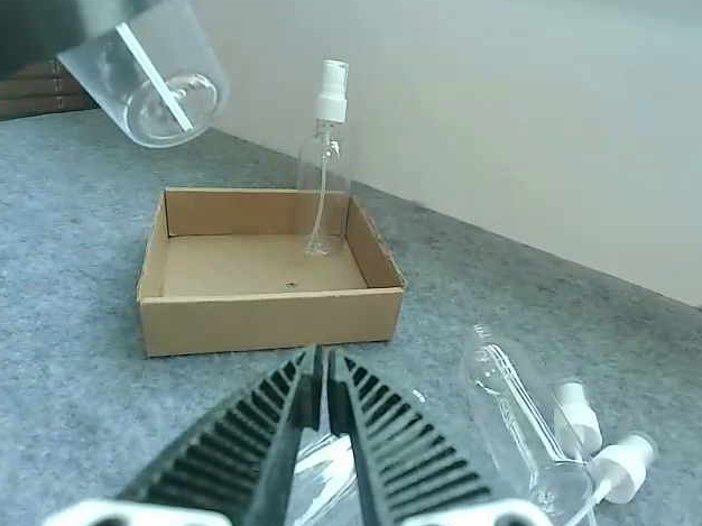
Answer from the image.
### Give me the range from the camera to the standing bottle at (323, 182).
The camera depth at the standing bottle at (323, 182) is 37.7cm.

### Give me the range from the camera to pixel (473, 504).
The camera depth at pixel (473, 504) is 8.1cm.

### Give me the range from the camera to pixel (92, 233).
The camera depth at pixel (92, 233) is 40.1cm.

### Give me the range from the camera to the capped bottle at (158, 82).
The camera depth at the capped bottle at (158, 82) is 15.5cm.

### Give me the range from the camera to the cardboard box at (270, 319).
The camera depth at the cardboard box at (270, 319) is 29.5cm.

### Give me the range from the camera to pixel (443, 245).
The camera depth at pixel (443, 245) is 44.6cm.

